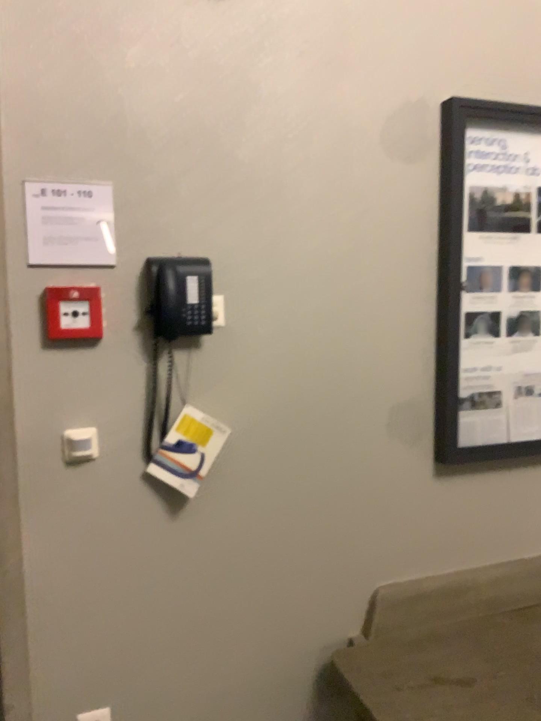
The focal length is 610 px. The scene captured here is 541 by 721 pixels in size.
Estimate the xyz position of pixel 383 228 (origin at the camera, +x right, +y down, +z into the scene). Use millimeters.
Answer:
(350, -383, 1864)

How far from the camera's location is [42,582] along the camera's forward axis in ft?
5.27

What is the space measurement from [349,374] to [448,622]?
0.88 meters

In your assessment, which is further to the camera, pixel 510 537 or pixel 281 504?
pixel 510 537

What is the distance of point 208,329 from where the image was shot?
66.6 inches

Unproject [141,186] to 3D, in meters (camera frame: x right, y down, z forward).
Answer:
(-0.34, -0.44, 1.61)

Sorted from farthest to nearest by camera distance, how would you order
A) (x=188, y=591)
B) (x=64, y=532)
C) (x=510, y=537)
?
(x=510, y=537)
(x=188, y=591)
(x=64, y=532)

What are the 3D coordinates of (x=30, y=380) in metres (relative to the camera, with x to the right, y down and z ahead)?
(-0.61, 0.07, 1.55)

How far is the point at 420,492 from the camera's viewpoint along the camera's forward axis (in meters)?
1.99

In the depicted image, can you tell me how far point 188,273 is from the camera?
1609 mm

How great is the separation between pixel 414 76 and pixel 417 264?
0.57 meters

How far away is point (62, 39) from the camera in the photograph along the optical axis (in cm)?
152

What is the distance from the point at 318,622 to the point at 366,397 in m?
0.72

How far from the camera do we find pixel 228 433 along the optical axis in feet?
5.74

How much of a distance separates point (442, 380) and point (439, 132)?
767mm

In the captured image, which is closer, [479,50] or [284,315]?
[284,315]

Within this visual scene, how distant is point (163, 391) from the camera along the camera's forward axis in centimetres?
167

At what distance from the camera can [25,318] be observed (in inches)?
60.6

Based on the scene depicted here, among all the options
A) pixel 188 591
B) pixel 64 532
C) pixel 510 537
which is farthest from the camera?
pixel 510 537

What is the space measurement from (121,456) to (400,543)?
3.13 ft

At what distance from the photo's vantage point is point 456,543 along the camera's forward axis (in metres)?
2.06

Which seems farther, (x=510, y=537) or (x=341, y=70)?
(x=510, y=537)

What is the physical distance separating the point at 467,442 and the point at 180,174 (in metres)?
1.26
